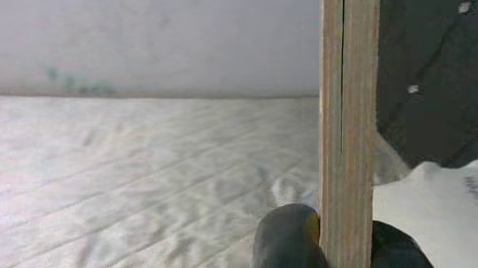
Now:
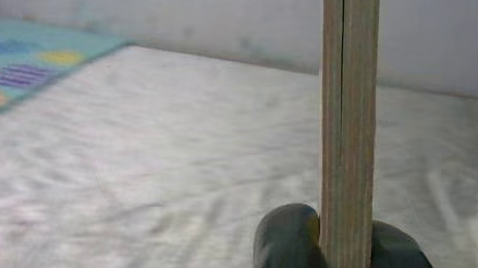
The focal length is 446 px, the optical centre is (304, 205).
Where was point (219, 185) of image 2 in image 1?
[20, 258]
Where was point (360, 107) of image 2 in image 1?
moved
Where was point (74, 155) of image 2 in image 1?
out of view
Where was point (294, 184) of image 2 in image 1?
[118, 234]
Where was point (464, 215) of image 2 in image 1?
hidden
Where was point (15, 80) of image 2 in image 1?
out of view
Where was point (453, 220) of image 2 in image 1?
hidden
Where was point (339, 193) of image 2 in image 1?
moved
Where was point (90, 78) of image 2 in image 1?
out of view
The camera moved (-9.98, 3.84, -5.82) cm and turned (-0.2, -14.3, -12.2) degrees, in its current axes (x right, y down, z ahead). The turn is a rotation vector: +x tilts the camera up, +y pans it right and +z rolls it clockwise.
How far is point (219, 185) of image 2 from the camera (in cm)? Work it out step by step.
Same point in image 1: (20, 258)
Lens distortion: small
Without the rotation = (20, 258) rotated by (0.2, 14.3, 12.2) degrees = (153, 207)
Parallax in x = 153 - 219 = -66 px
Pixels from centre = 153 - 304 = -151 px
Depth = (focal length · move right - pixels from centre · move ahead) / parallax = (446 · (-9.98) - (-151) · (-5.82)) / (-66) = (-4451.08 - 878.82) / (-66) = -5329.9 / (-66) = 80.8 cm
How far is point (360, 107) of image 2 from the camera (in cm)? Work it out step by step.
Same point in image 1: it moved, so can't triangulate
Estimated depth ≈ 8.0 cm
